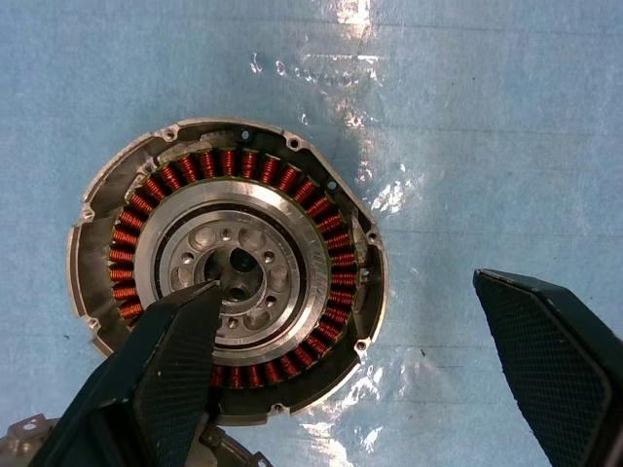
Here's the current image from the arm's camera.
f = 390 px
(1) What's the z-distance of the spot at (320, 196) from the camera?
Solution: 115 millimetres
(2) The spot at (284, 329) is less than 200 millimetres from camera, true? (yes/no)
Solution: yes
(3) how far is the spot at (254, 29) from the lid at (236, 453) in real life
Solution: 141 millimetres
